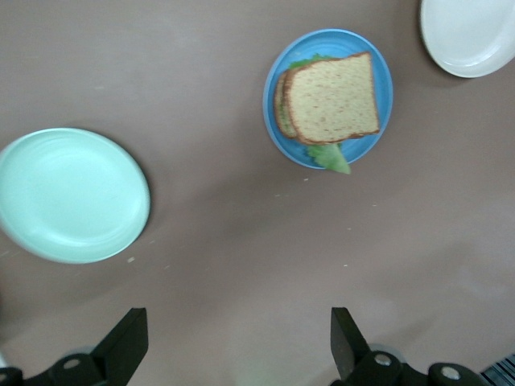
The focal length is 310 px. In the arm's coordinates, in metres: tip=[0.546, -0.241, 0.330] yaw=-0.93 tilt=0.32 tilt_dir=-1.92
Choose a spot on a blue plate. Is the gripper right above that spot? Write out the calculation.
Blue plate: at (336, 43)
Going straight down, the gripper lands at: (213, 162)
Gap right in the image ~ 0.191 m
Gap up in the image ~ 0.167 m
Image right, in the arm's axes = (cos(yaw), sin(yaw)) = (cos(-0.93), sin(-0.93)) = (0.598, -0.802)
Image up, in the arm's axes = (-sin(yaw), cos(yaw)) = (0.802, 0.598)
Move = gap right * image right + gap up * image up = 0.191 * (0.598, -0.802) + 0.167 * (0.802, 0.598) = (0.248, -0.053) m
Goal = tip + move = (0.546, -0.241) + (0.248, -0.053) = (0.794, -0.294) m
Length of the move = sqrt(0.248**2 + (-0.053)**2) = 0.254 m
Lined up (within 0.02 m)? 0.254 >= 0.02, so no
